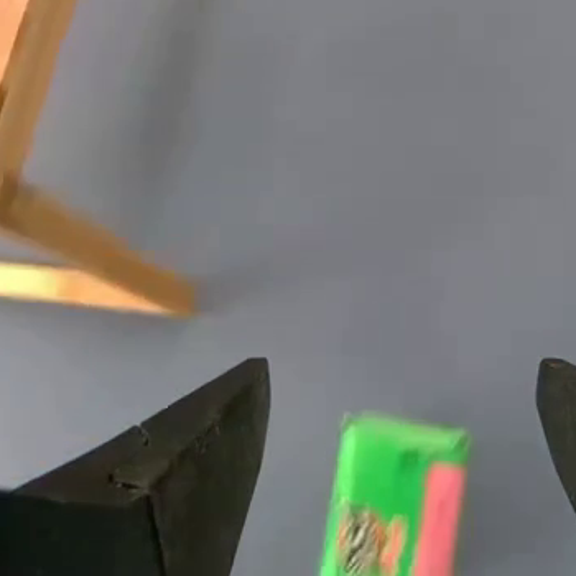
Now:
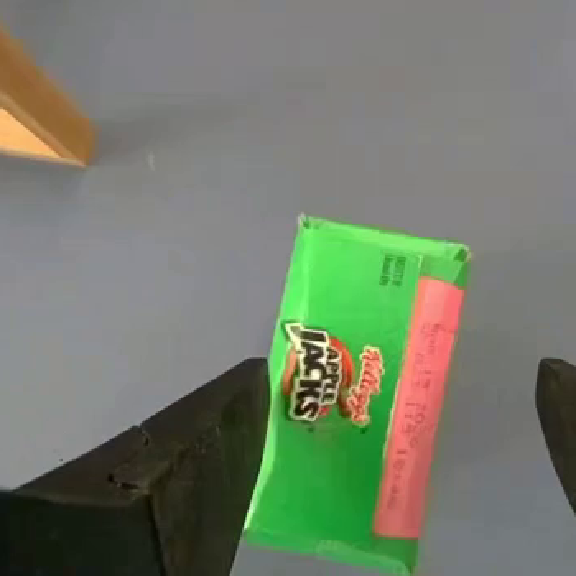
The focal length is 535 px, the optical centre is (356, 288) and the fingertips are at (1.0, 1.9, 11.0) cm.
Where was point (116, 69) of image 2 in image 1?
[203, 235]
